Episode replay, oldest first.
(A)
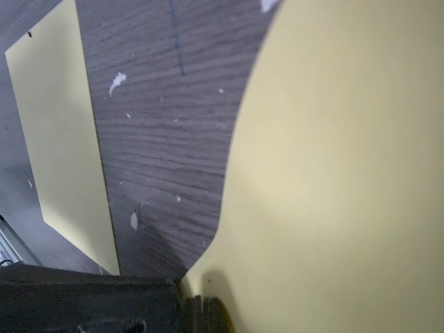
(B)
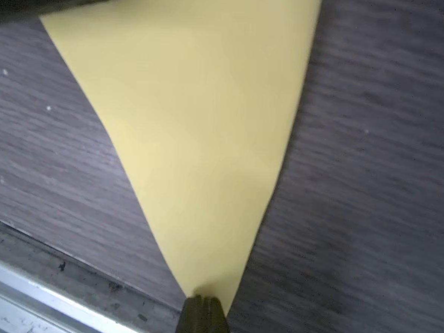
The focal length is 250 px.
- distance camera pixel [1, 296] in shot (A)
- about 74 millimeters
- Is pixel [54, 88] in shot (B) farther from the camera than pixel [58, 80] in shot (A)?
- no
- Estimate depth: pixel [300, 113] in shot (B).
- about 76 millimeters
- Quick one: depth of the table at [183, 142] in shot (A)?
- about 87 millimeters
